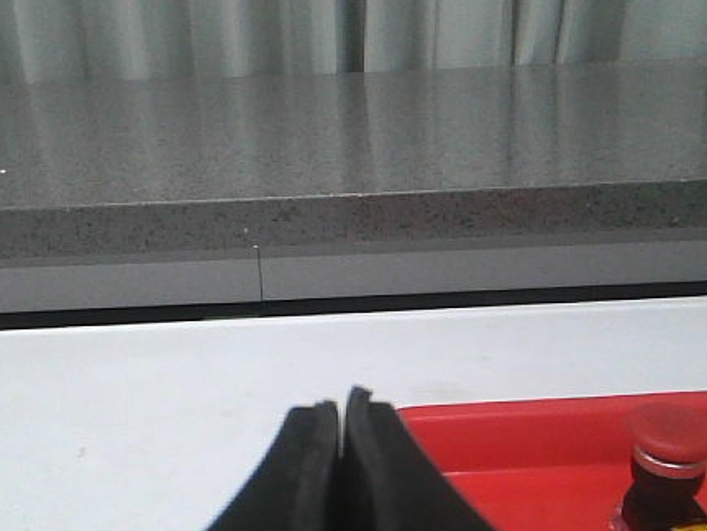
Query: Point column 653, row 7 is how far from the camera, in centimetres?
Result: 124.0 centimetres
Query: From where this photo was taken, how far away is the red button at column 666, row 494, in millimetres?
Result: 339 millimetres
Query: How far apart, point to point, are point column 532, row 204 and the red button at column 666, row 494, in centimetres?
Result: 31.2 centimetres
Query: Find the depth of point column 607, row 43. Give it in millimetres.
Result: 1258 millimetres
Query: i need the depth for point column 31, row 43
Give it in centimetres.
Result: 115.4 centimetres
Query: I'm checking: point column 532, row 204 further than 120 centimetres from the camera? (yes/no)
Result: no
